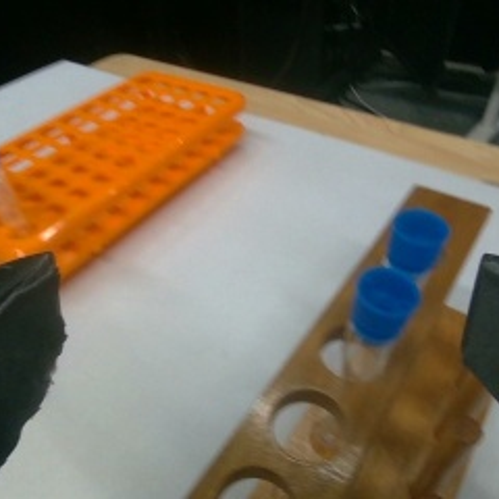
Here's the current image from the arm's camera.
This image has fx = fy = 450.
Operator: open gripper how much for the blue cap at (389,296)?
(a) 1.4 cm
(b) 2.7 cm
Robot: a
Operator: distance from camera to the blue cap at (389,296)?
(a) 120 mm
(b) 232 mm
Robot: a
